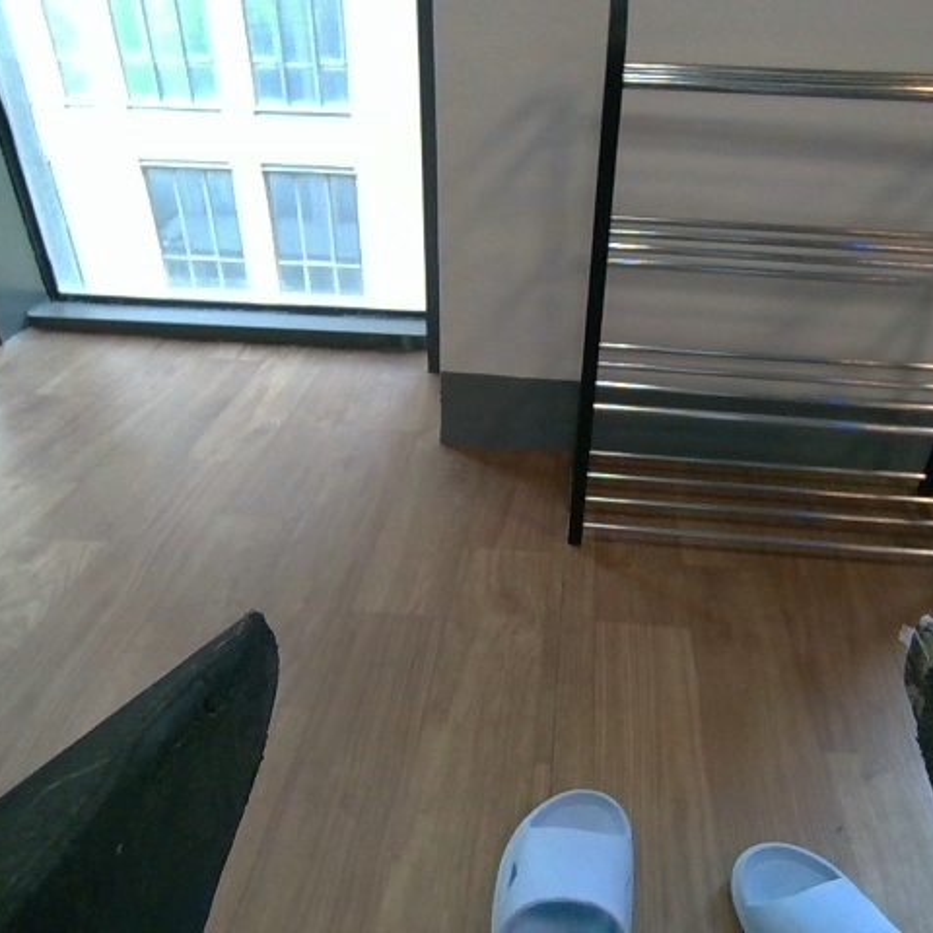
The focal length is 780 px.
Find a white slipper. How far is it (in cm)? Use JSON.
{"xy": [564, 873], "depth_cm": 57.1}
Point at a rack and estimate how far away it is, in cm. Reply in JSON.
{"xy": [656, 494], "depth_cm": 102.6}
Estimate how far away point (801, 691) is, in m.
0.75
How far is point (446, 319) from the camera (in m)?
1.02
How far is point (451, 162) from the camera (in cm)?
89.9
